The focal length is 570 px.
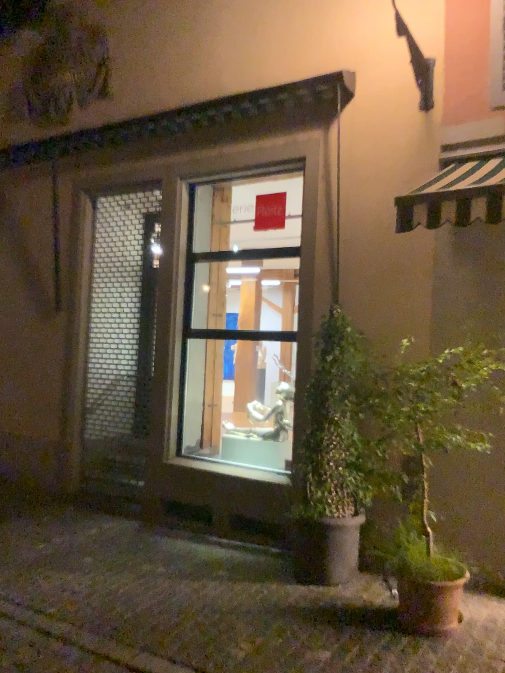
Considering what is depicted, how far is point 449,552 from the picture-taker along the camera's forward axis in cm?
444

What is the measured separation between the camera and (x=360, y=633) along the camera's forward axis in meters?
3.58

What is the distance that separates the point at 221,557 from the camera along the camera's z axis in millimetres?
4844

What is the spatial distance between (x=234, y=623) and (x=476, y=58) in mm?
4488

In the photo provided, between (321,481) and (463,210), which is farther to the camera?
(321,481)

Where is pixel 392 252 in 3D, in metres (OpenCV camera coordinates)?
(1.20, -0.66, 4.84)

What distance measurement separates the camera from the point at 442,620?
3.52 meters

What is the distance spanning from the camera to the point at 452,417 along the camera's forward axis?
3.75 m

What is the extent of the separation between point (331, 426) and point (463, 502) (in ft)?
3.90

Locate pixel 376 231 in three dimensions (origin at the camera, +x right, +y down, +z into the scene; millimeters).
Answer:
(1097, -861, 4980)

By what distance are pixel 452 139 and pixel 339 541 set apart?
3.37 meters

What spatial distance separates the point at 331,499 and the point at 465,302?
1890 mm

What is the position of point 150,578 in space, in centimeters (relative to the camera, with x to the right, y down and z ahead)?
(-80, 196, 446)

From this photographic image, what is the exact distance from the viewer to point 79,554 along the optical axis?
196 inches

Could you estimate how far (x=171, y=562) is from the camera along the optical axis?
4.77m

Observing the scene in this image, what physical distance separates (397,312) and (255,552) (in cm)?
241

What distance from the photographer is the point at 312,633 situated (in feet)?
11.8

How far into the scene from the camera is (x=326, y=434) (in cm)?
453

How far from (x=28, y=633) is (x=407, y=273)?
3.81 metres
